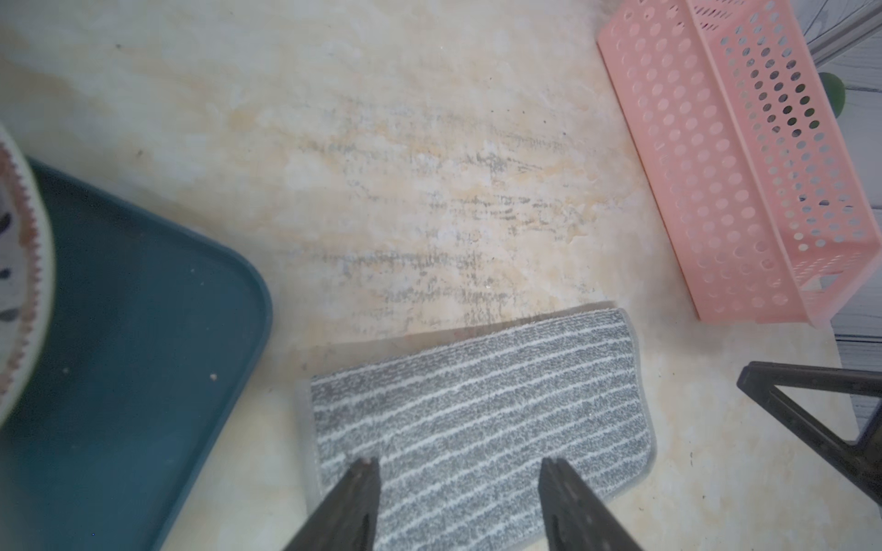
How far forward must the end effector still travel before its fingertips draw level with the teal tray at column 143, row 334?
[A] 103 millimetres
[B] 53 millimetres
B
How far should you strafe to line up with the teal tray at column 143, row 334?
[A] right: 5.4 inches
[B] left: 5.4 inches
B
